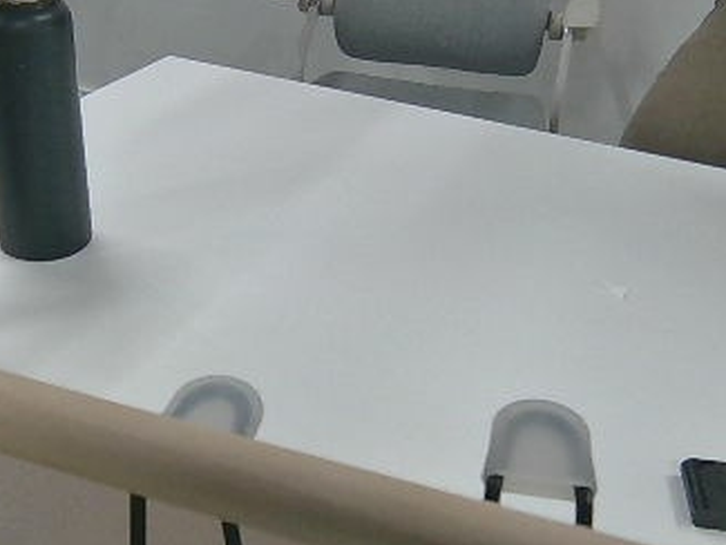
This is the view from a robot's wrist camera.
I'd like the distance from the camera to the point located at (258, 481). No need to be exact. Answer in a sentence. Answer: I'd say 0.16 m.
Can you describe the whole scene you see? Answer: A mostly empty white table fills the view, with a dark bottle standing on its left side and part of a black object at the right edge. Behind the table is a grey padded chair, and a beige bar crosses the front of the view. Two translucent grey rounded tips on dark supports, probably your gripper's fingers, reach over the table.
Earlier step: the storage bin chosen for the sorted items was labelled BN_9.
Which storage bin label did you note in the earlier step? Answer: BN_9
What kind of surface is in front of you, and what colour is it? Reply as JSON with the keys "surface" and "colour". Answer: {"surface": "table", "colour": "white"}
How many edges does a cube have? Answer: Twelve edges
Which one is more distant from the lens: the surface at (144, 416) or the surface at (275, 365)? Tell me briefly. Answer: The surface at (275, 365), I'd say.
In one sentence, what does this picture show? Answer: It shows a white table with a dark bottle and a partly visible black object on it, a grey chair behind, and two translucent rounded tips near the front.
